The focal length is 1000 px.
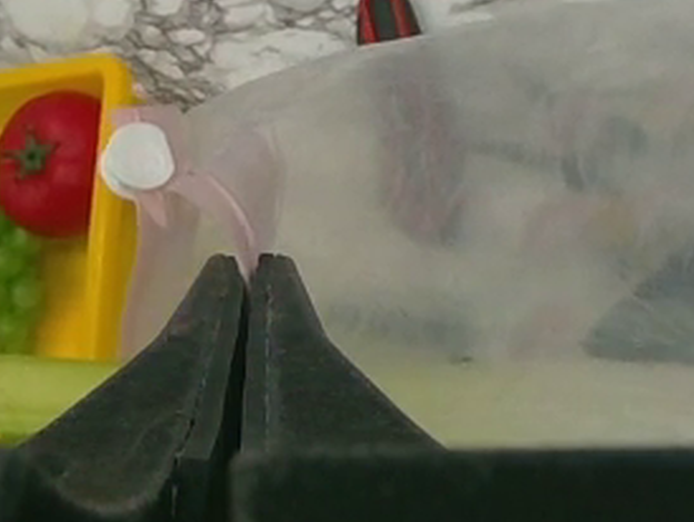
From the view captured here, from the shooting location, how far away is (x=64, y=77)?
0.54 m

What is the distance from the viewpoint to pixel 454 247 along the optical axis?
1.604 ft

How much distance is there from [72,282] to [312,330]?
493 mm

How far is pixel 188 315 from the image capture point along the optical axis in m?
0.12

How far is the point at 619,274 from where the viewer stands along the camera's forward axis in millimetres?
450

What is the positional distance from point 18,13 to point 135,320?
0.835 ft

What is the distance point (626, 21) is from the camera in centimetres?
47.1

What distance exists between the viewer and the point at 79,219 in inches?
21.08

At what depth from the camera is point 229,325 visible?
114 millimetres

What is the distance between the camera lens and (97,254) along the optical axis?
505mm

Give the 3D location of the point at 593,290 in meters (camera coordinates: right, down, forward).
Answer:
(0.109, 0.012, 0.453)

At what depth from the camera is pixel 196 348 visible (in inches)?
4.15

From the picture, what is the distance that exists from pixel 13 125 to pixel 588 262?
0.32 m

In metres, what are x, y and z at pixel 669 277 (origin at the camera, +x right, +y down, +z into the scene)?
(0.139, 0.006, 0.439)

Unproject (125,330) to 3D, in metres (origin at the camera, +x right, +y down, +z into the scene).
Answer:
(-0.117, 0.036, 0.527)

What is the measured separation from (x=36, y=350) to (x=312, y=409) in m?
0.53

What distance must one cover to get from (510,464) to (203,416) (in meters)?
0.06
